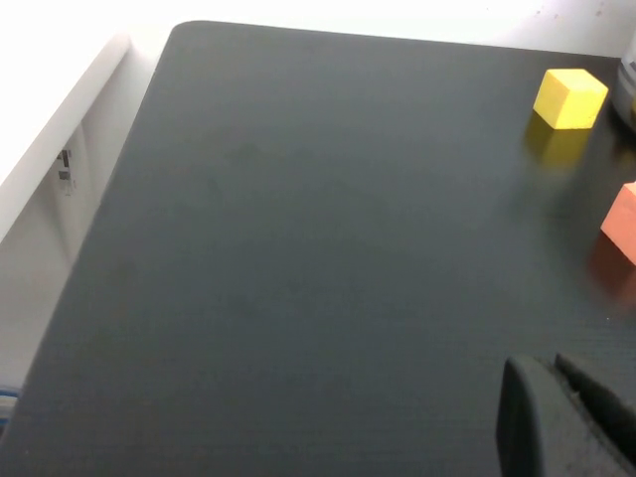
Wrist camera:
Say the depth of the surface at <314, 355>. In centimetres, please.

28.8 centimeters

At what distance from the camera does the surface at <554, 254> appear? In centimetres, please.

36.4 centimeters

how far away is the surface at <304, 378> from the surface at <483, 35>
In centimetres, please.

51.0 centimeters

